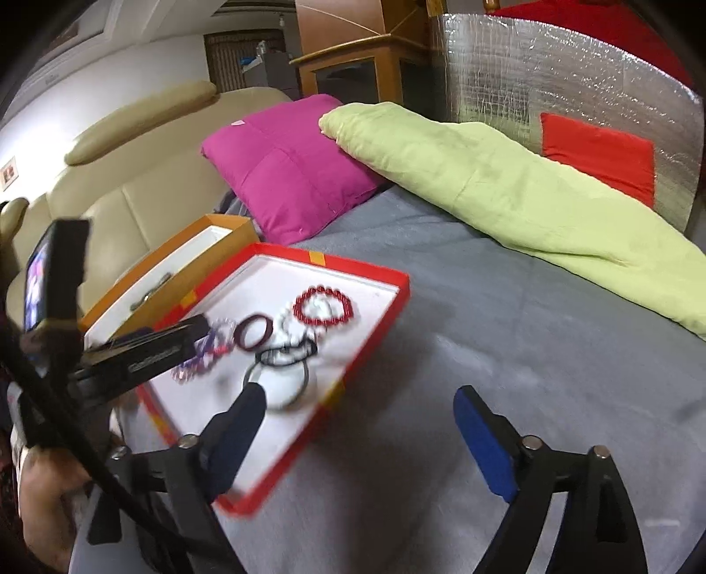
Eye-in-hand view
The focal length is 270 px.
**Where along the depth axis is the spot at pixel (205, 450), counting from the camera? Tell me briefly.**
Relative to the camera, the spot at pixel (205, 450) sits at a depth of 64 mm.

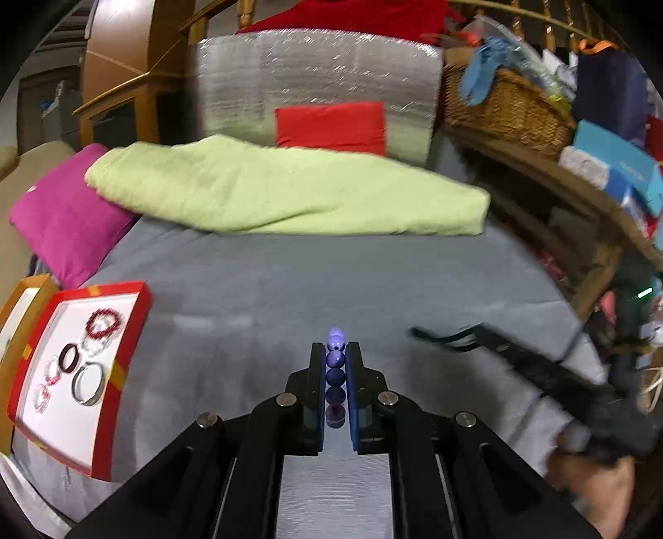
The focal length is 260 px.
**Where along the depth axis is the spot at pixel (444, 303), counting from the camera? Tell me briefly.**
Relative to the camera, the spot at pixel (444, 303) sits at a depth of 341 mm.

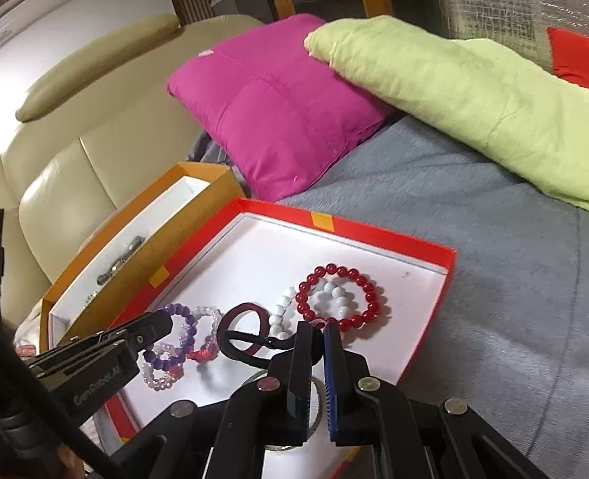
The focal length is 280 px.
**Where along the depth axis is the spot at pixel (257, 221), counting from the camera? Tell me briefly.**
Relative to the camera, the spot at pixel (257, 221) sits at a depth of 336 mm.

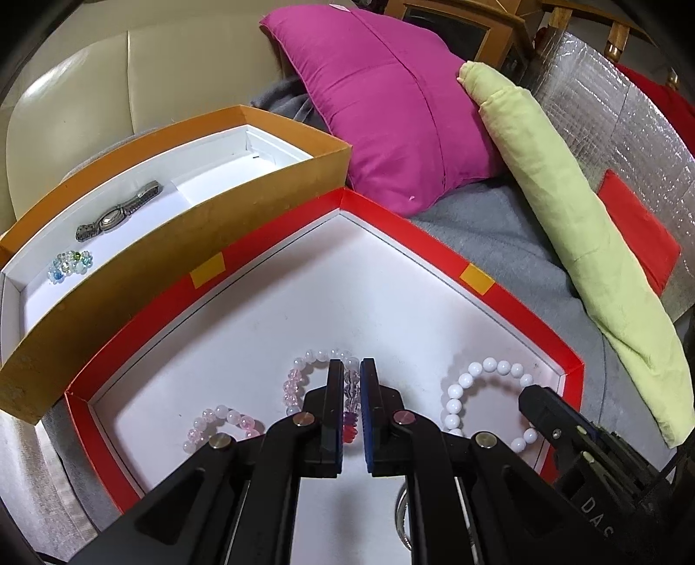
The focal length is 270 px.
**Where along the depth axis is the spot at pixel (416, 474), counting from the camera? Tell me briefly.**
Relative to the camera, the spot at pixel (416, 474) sits at a depth of 56 mm.

